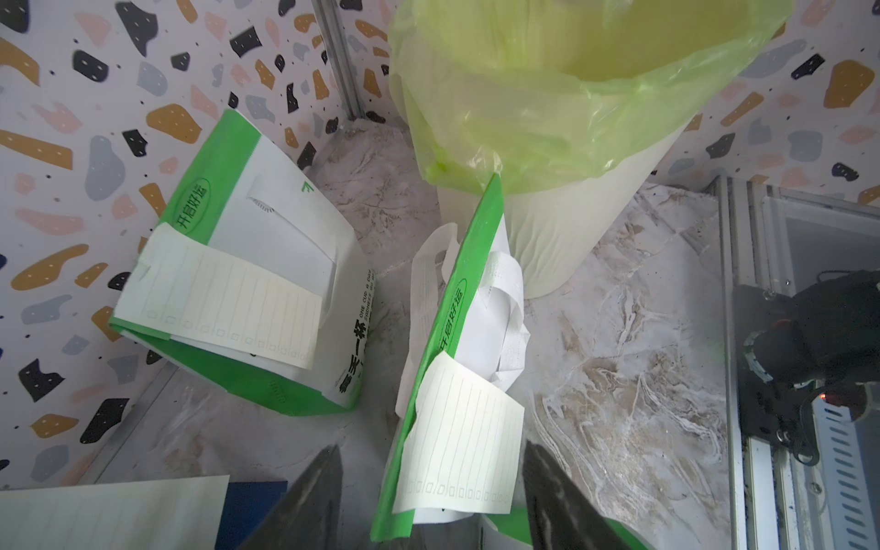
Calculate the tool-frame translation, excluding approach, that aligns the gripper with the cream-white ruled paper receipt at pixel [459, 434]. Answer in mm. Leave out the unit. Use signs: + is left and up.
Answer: -14, -58
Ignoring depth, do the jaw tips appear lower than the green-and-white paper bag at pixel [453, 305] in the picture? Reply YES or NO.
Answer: YES.
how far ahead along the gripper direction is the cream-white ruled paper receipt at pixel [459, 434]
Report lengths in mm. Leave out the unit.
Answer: 56
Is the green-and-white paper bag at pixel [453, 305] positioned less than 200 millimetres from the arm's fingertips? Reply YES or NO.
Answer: YES.
